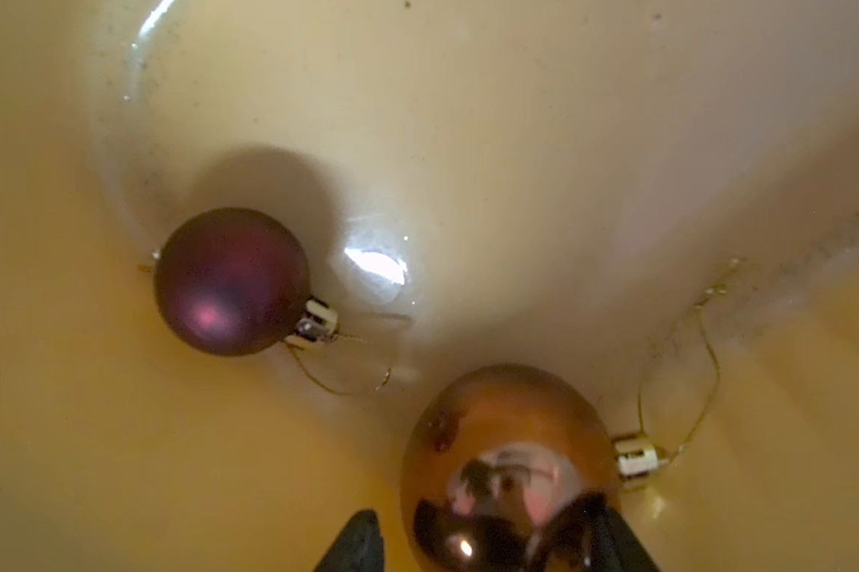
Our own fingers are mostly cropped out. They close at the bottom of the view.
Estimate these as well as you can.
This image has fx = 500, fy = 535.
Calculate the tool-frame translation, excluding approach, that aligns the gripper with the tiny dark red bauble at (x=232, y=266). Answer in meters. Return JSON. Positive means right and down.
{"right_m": -0.057, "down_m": -0.040}
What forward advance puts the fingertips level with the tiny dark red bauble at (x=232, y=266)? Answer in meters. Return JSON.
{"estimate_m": 0.034}
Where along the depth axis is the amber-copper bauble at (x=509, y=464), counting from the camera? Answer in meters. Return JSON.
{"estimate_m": 0.094}
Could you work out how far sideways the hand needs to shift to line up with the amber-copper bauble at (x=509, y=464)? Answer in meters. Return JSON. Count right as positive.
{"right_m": 0.003}
